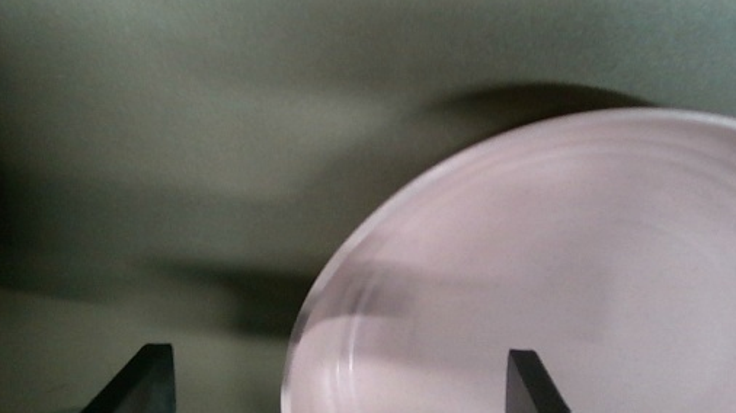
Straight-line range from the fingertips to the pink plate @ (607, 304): 92 mm.
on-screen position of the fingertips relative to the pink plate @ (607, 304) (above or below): Below.
